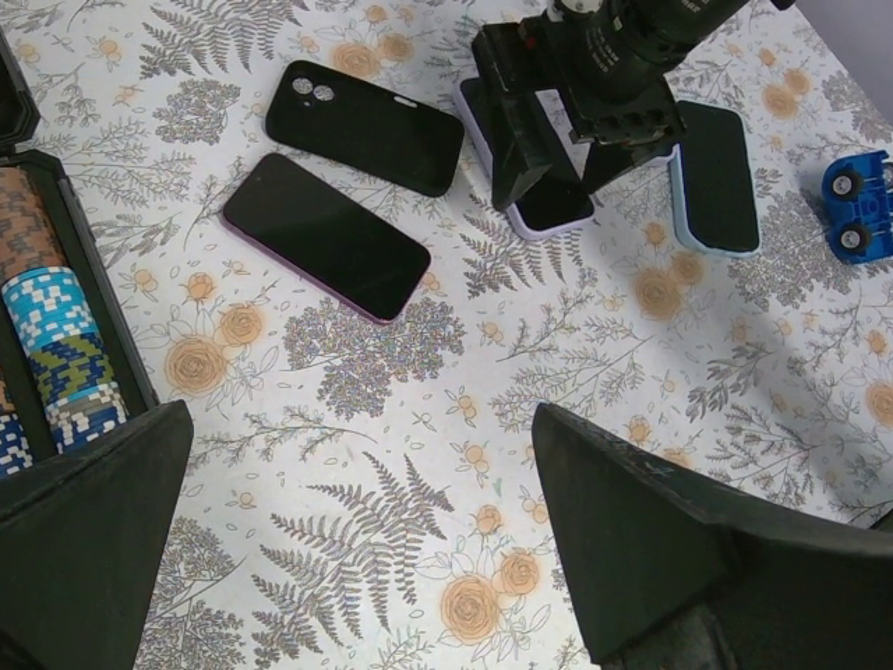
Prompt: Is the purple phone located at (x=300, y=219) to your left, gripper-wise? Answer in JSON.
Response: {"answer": true}

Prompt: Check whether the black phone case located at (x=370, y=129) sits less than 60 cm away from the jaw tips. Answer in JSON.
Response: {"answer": true}

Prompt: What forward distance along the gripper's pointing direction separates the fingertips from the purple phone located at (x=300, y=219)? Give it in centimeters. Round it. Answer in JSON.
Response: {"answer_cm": 26}

